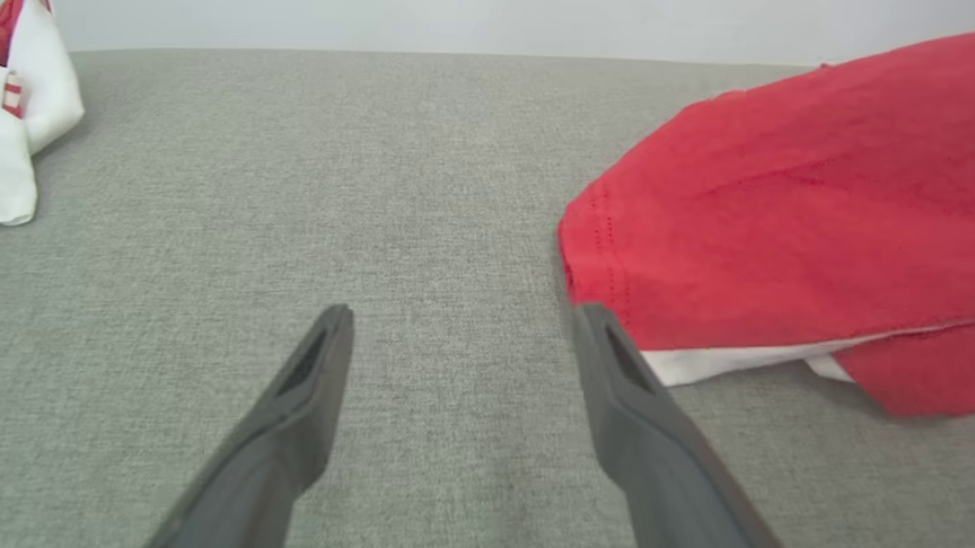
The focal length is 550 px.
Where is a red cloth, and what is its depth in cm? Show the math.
Position in the image: (931, 187)
Edge pixels: (849, 63), (908, 414)
Size in pixels = √((908 - 849)² + (414 - 63)²) = 356 px
True size ≈ 12.2 cm
Distance = focal length · true size / size in pixels = 550 · 12.2 / 356 = 18.8 cm
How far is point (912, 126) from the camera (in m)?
0.174
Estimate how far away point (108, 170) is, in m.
0.259
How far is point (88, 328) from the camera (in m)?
0.191
